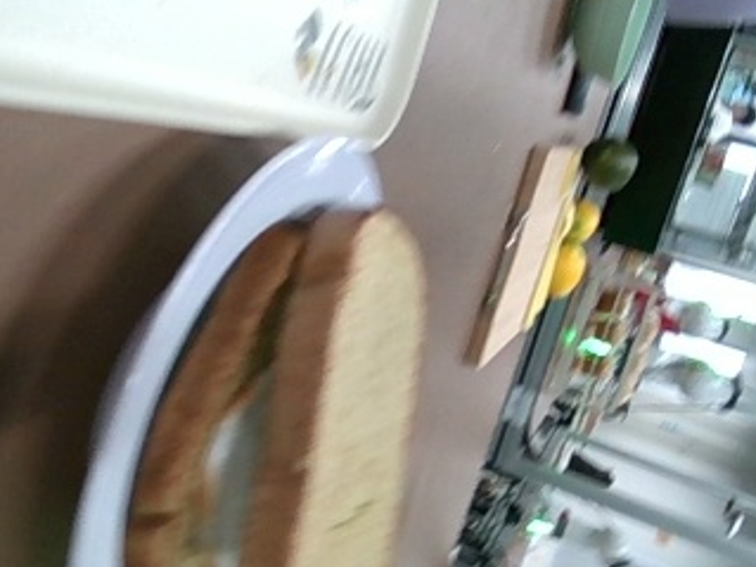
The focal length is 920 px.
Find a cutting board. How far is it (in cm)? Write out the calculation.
Position in the image: (517, 290)
Opposite edges: (497, 355), (558, 148)
Size in the image = sqrt((558 - 497)^2 + (355 - 148)^2) = 216 px
Real size ≈ 24.2 cm
Depth = focal length * real size / size in the image = 920 * 24.2 / 216 = 103.1 cm
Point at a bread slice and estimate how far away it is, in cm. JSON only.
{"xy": [321, 527], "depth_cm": 30.9}
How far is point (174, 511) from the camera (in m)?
0.316
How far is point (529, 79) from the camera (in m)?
0.781
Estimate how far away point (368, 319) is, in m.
0.331
